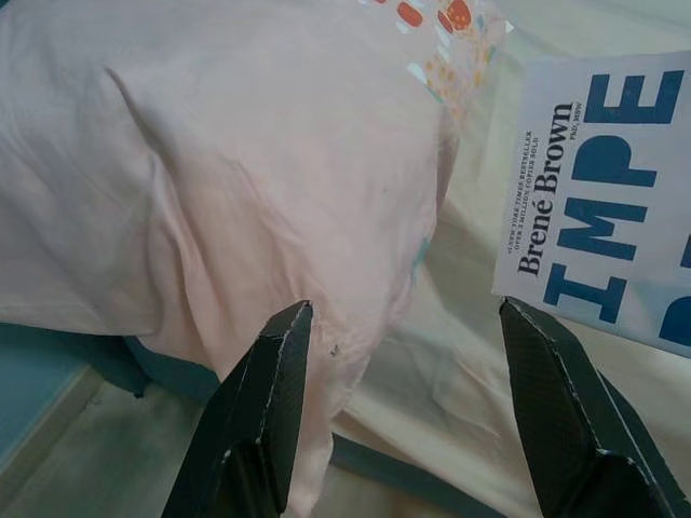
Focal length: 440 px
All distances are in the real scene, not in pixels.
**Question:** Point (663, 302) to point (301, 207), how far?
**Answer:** 19.1 cm

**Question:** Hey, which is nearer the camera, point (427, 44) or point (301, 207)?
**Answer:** point (301, 207)

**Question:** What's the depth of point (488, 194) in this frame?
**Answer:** 42.0 cm

